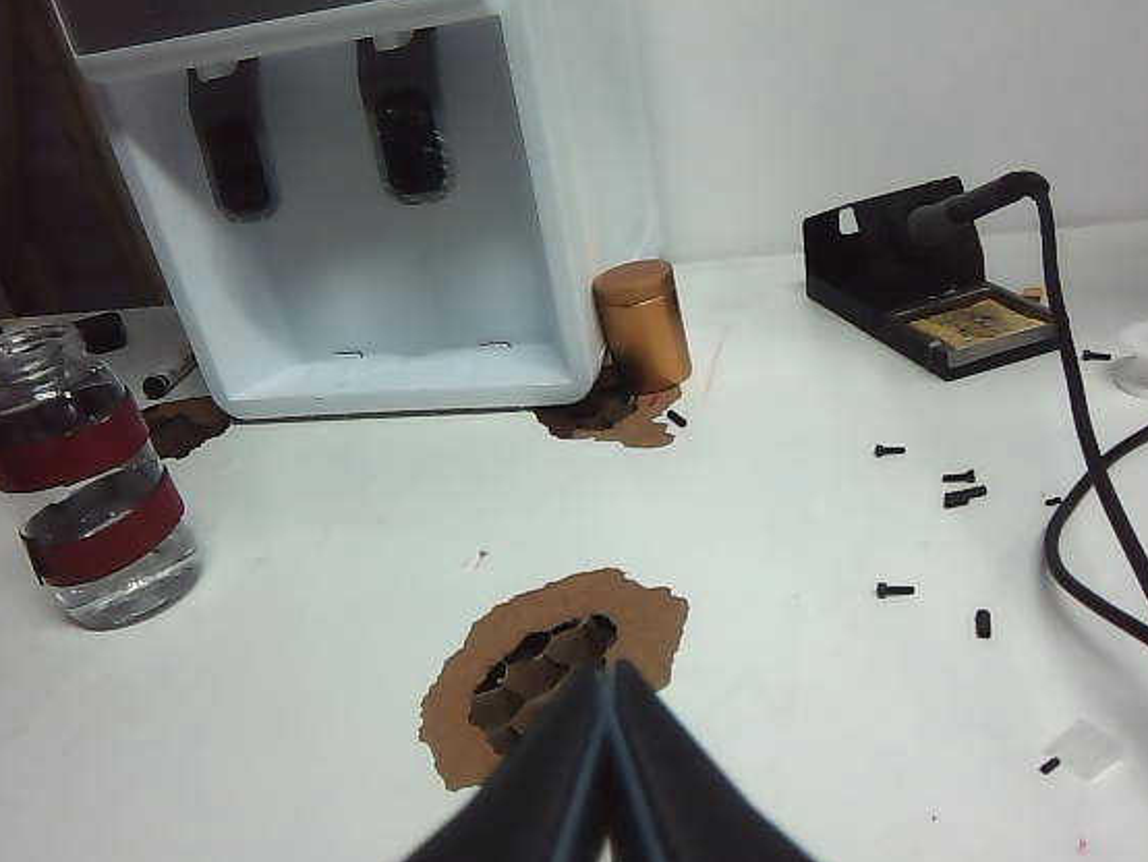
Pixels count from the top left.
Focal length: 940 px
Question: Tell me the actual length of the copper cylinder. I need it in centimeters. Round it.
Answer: I'd say 8 cm.

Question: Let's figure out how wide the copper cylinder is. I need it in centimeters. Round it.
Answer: 4 cm wide.

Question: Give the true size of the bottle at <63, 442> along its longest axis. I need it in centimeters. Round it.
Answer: It measures roughly 14 cm.

